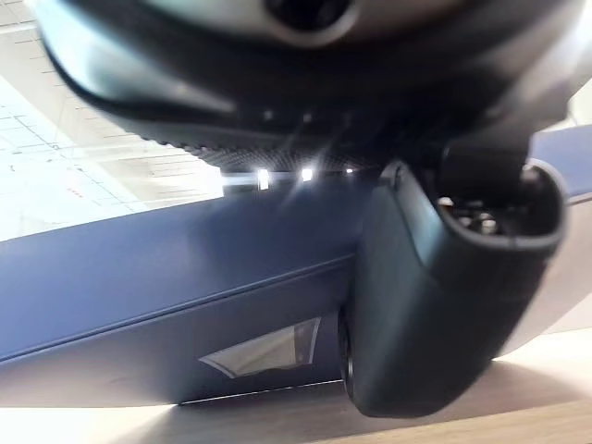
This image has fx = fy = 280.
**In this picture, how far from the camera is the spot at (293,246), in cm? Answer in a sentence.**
I'd say 9.6 cm.

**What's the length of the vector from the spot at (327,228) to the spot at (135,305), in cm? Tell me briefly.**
Looks like 7.0 cm.

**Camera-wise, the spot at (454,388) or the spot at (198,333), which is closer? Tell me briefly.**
Should be the spot at (454,388).

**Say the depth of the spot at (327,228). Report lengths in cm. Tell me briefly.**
Around 9.6 cm.

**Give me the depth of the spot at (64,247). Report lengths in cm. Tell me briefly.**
Roughly 10.6 cm from the viewpoint.

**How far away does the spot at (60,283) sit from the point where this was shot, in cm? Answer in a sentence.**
The camera is 10.0 cm from the spot at (60,283).

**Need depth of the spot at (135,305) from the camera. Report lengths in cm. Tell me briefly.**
Roughly 9.3 cm from the viewpoint.

